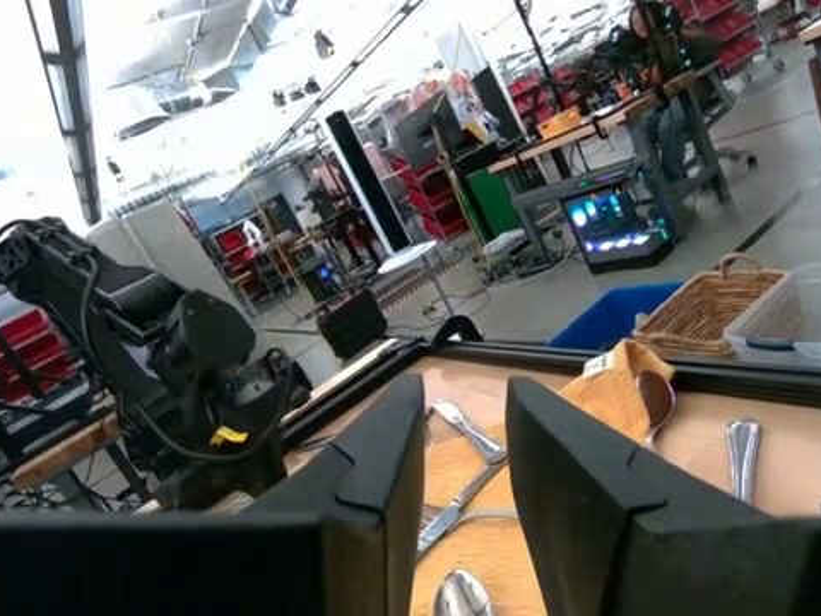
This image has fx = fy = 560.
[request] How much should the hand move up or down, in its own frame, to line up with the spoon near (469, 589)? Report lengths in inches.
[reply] You'd move 8.9in down.
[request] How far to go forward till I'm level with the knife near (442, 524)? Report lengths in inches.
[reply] Approx. 9.6in.
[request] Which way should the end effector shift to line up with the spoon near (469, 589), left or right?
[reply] It's right for the spoon near (469, 589).
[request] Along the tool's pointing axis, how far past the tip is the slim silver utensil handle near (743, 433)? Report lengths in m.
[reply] About 0.221m along the axis.
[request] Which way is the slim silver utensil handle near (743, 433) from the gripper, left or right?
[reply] Right, no doubt.
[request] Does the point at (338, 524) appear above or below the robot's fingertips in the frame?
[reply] In the frame, the point at (338, 524) is below the robot's fingertips.
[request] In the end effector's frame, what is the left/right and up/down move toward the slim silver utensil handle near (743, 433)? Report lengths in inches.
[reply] Go 8.3in right and 6.1in down.
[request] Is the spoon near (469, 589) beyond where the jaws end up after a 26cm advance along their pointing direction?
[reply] nope
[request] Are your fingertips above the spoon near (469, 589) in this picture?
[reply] Yep.
